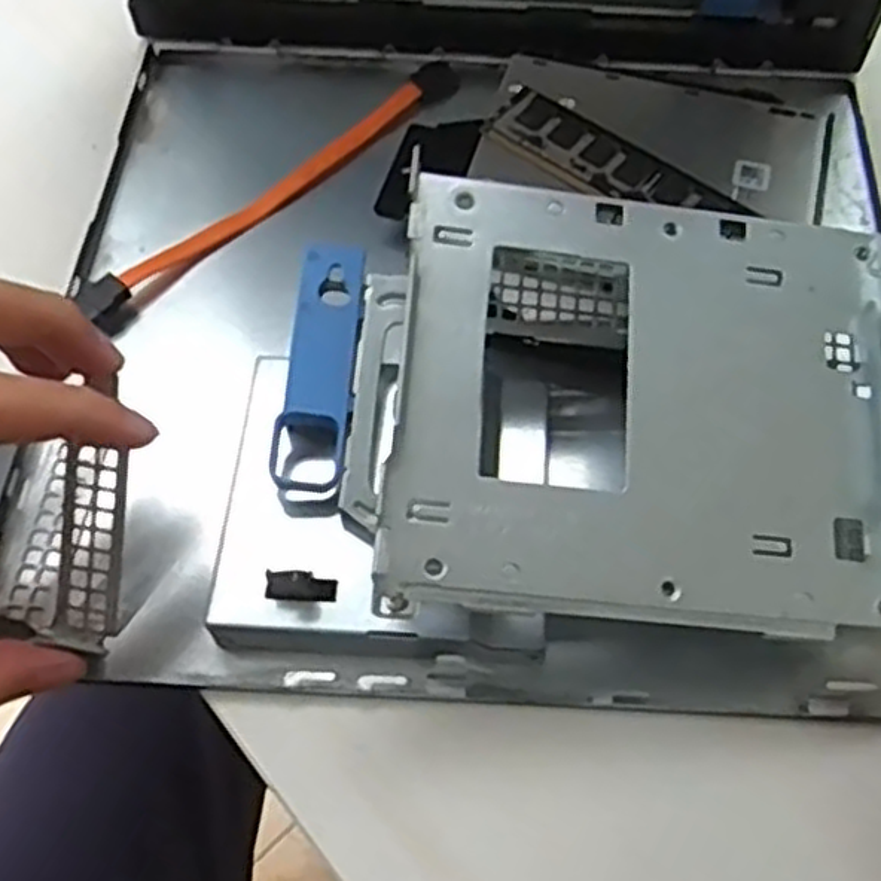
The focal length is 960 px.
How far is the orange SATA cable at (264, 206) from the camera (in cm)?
36.8
